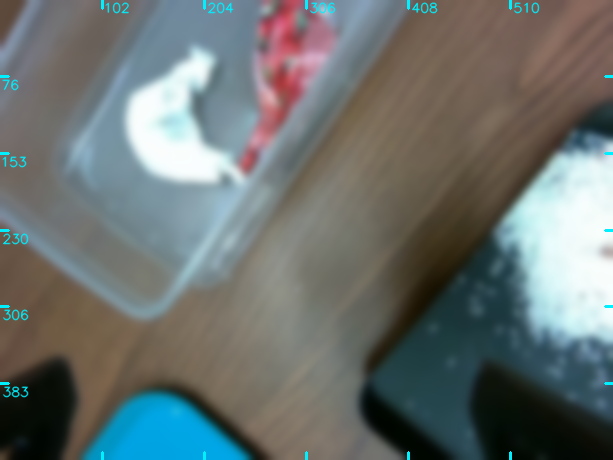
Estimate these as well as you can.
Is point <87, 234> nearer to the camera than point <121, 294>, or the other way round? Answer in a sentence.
It looks like point <121, 294> is nearer.
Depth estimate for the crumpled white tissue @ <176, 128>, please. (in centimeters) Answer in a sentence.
It's 30.4 cm away.
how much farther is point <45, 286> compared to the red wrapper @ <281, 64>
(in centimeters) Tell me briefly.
6.1 cm, approximately.
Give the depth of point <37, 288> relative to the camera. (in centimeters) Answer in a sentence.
That's 35.8 cm.
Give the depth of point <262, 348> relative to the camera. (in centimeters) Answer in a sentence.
I'd say 33.8 cm.
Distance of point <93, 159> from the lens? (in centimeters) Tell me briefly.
About 34.2 cm.
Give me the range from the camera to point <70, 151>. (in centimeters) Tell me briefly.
Estimated at 33.8 cm.
